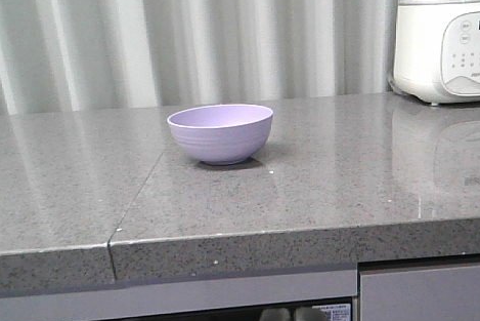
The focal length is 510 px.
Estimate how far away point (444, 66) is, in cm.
83.7
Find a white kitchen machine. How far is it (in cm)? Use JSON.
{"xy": [461, 37], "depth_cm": 81.9}
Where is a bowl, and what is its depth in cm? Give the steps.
Pixel: (217, 134)
Edge pixels: (172, 134), (268, 134)
Size in pixels = 268 − 172 = 96 px
Physical size ≈ 11.7 cm
Distance = focal length × physical size / size in pixels = 510 × 11.7 / 96 = 62.2 cm
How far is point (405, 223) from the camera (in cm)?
46.4
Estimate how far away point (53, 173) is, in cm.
65.0
